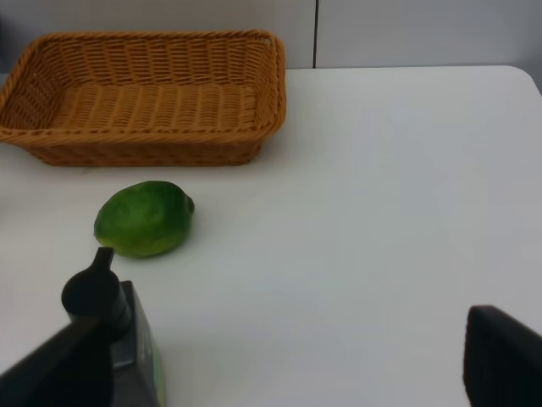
Which direction must the green fruit located at (146, 220) be moved, horizontally, to be centred in the photograph?
A) right
B) left
A
Tell me the move, in the camera's own directions (left/right, up/down, forward/back), that brings the green fruit located at (146, 220) to where the light tan basket located at (91, 99) is.
A) right 11.7 cm, up 14.4 cm, forward 20.3 cm
B) left 11.7 cm, up 14.4 cm, forward 20.3 cm
C) right 11.7 cm, down 14.4 cm, forward 20.3 cm
D) left 11.7 cm, down 14.4 cm, forward 20.3 cm
B
At a 15 cm opening, is the green fruit located at (146, 220) too wide for the gripper fingers?
A) No
B) Yes
A
